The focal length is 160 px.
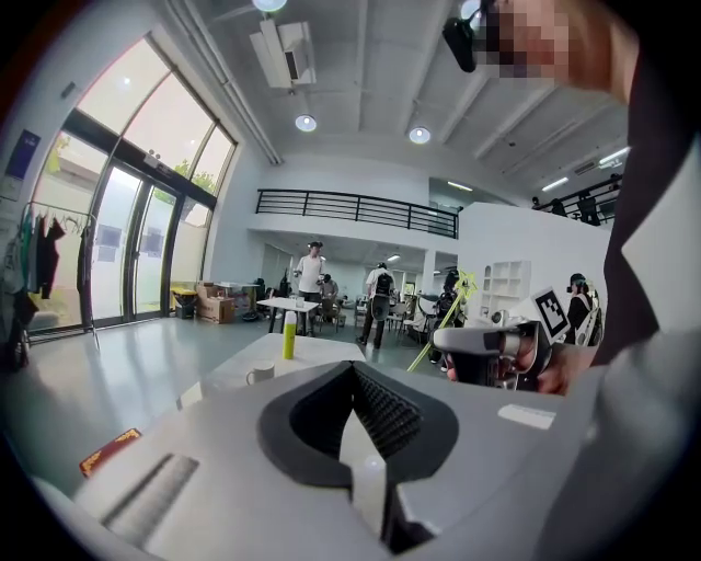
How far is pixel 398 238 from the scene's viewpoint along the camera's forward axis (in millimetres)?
4198

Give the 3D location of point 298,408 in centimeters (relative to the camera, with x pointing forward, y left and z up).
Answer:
(10.1, 3.8, -9.4)

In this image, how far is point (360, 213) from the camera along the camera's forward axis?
4432 millimetres

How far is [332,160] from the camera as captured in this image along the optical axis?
14.405ft

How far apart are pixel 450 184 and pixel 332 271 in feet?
20.875

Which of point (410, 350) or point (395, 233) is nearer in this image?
point (410, 350)

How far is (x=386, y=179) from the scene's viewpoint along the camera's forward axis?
4411 millimetres

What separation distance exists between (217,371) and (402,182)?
18.141ft

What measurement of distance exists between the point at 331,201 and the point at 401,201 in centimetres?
202.5

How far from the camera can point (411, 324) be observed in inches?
130.39

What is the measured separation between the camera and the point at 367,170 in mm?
4400

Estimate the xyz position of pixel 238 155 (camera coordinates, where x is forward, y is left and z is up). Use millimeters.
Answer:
(3144, 2859, 3207)

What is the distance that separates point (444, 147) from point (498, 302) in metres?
5.305

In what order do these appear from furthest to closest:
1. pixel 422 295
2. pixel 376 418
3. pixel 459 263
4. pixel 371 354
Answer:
pixel 459 263 > pixel 422 295 > pixel 371 354 > pixel 376 418

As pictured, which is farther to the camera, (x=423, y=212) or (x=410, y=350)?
(x=423, y=212)

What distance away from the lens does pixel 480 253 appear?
10.561 feet

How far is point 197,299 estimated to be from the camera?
8.910 feet

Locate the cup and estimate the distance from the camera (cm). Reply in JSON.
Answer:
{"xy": [260, 376], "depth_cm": 48.1}
